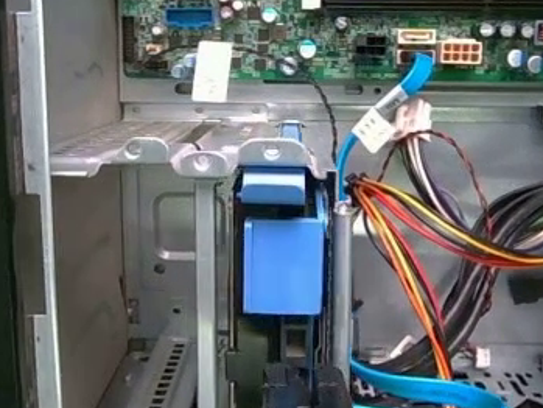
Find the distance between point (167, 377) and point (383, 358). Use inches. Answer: Best guess: 4.6 in.
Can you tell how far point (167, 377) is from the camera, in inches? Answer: Point (167, 377) sits about 11.2 in away.
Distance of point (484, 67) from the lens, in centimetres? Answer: Roughly 28.9 cm.
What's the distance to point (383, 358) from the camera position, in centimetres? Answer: 33.4 cm or so.
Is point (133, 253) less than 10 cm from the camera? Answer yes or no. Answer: no
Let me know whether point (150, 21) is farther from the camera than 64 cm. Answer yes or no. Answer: no
